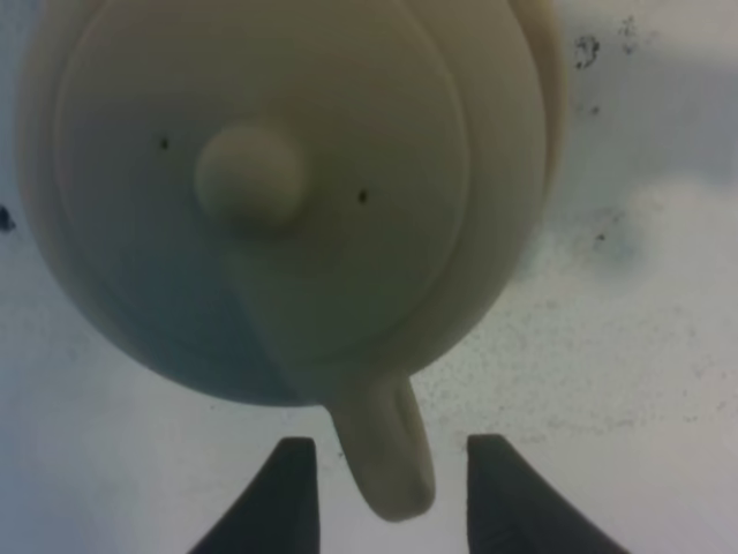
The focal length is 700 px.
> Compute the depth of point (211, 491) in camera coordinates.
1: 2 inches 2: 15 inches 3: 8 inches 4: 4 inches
3
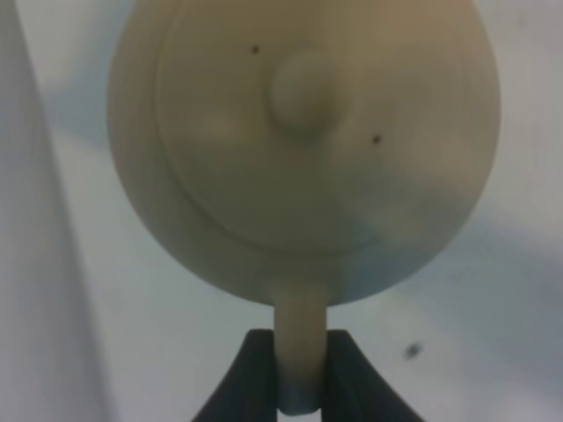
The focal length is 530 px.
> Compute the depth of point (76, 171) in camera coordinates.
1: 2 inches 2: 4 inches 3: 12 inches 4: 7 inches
3
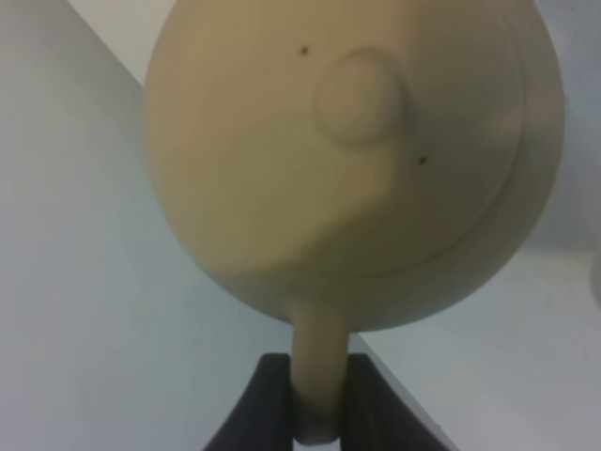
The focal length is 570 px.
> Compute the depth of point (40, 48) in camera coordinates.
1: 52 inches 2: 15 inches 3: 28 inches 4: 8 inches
2
